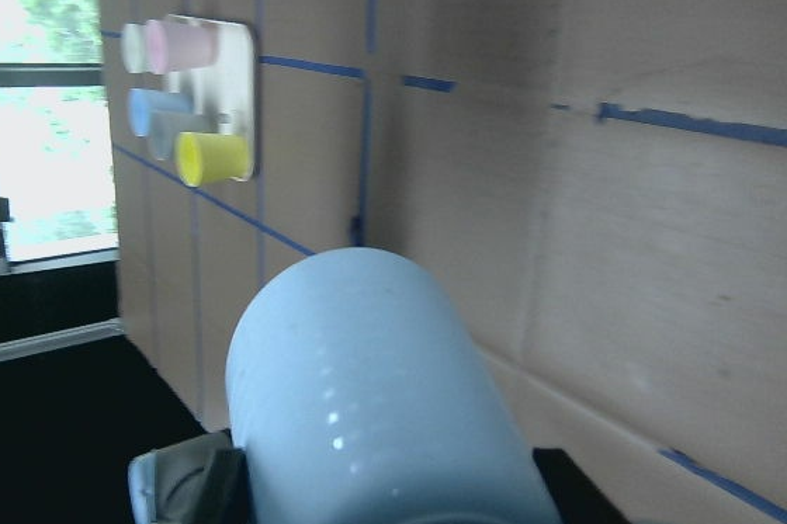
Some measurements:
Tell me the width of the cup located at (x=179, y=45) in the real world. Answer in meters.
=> ~0.061 meters
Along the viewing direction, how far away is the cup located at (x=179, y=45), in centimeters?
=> ~88.7 centimeters
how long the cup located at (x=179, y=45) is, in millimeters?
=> ~97 millimeters
